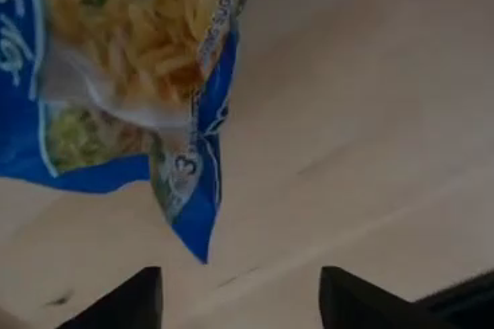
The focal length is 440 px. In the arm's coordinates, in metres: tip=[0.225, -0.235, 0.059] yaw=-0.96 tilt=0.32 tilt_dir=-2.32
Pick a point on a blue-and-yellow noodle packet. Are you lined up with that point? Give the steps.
Blue-and-yellow noodle packet: pixel (50, 67)
Going straight down, the gripper lands at: (223, 155)
Gap right in the image ≈ -0.040 m
Gap up in the image ≈ 0.053 m
Image right, in the arm's axes = (cos(yaw), sin(yaw)) = (cos(-0.96), sin(-0.96)) = (0.574, -0.819)
Image up, in the arm's axes = (-sin(yaw), cos(yaw)) = (0.819, 0.574)
Move = gap right × image right + gap up × image up = -0.040 × (0.574, -0.819) + 0.053 × (0.819, 0.574) = (0.020, 0.063) m
Target = tip + move = (0.225, -0.235) + (0.020, 0.063) = (0.245, -0.172) m
Length of the move = √(0.020² + 0.063²) = 0.066 m
Lined up (within 0.02 m)? 0.066 ≥ 0.02, so no
